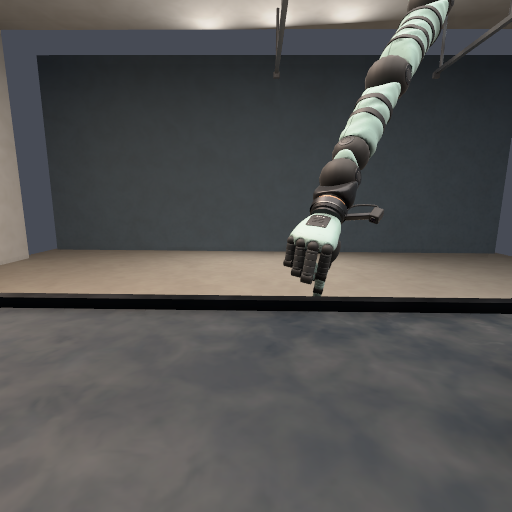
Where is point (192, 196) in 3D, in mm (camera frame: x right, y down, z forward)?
(-1245, -1167, 6044)

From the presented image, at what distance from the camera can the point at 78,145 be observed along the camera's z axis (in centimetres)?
591.0

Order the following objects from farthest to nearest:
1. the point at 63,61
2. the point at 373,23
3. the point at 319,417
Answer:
the point at 63,61 > the point at 373,23 > the point at 319,417

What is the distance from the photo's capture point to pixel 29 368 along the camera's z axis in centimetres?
26.9

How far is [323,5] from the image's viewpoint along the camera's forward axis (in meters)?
4.07

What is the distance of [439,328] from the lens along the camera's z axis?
0.36m

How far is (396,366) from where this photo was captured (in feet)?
0.91

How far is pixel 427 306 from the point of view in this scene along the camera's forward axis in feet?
1.34

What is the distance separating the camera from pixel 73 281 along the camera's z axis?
12.587ft

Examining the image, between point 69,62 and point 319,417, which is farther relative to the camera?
point 69,62

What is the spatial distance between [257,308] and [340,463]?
247 mm

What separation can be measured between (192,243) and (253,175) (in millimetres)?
1810

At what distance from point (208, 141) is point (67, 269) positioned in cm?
330.1

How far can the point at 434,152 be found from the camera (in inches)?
229.29

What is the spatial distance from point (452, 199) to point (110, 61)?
6.93m

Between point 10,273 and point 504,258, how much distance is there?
8.01m

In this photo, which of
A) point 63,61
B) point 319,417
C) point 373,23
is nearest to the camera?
point 319,417

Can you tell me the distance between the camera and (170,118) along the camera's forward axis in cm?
579.6

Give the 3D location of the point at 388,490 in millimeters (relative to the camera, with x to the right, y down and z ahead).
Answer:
(68, 120, 157)

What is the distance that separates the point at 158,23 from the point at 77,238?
4124mm

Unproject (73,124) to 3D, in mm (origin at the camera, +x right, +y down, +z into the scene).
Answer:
(-3460, -2493, 5844)

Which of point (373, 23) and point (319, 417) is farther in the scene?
point (373, 23)

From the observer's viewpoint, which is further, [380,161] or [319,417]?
[380,161]
